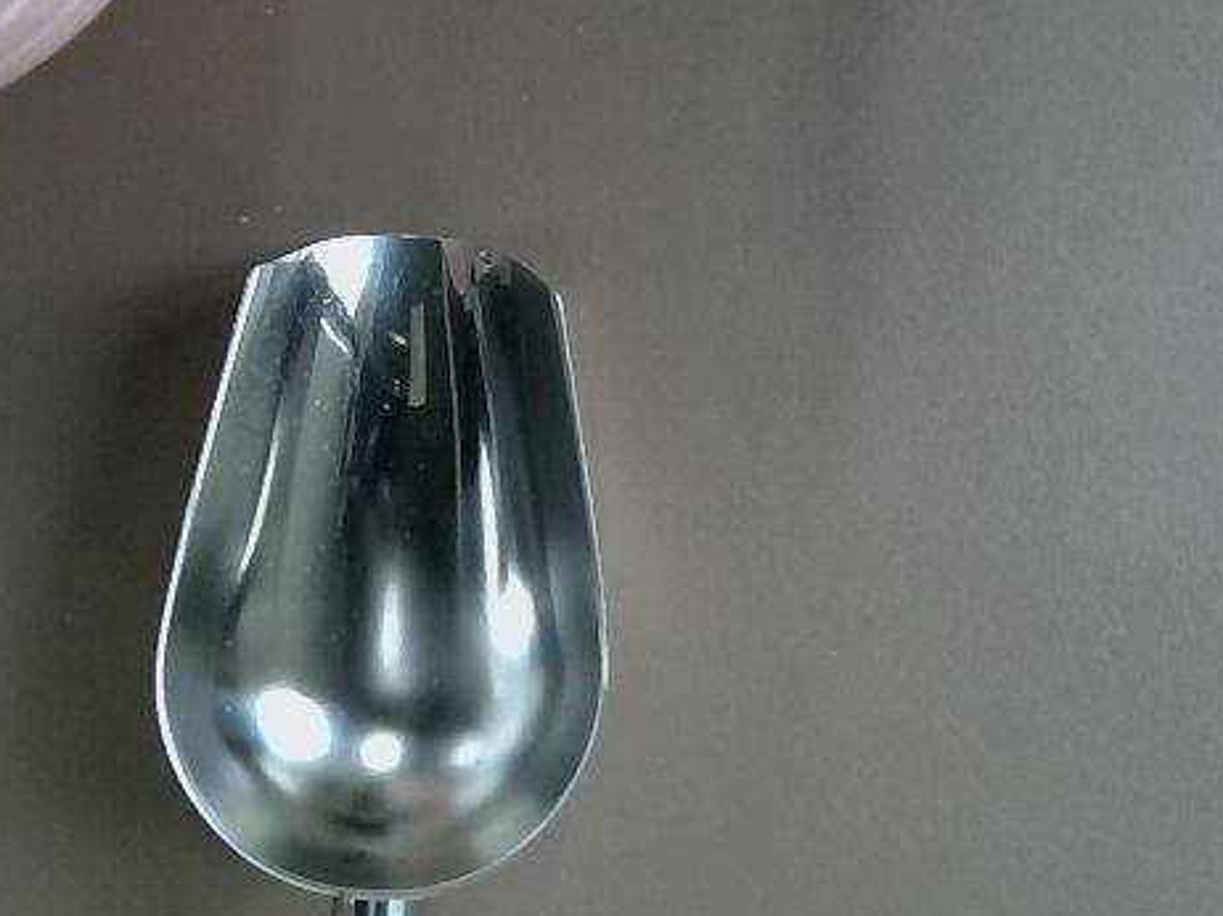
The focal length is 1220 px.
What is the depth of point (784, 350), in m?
0.294
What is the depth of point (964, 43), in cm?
28.2
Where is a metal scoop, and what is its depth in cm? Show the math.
Position in the image: (385, 602)
Endpoints: (157, 664), (588, 751)
Apparent size = sqrt((588 - 157)**2 + (751 - 664)**2) = 440 px
Real size ~ 9.6 cm
Depth = focal length * real size / apparent size = 1220 * 9.6 / 440 = 26.6 cm
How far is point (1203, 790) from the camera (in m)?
0.309
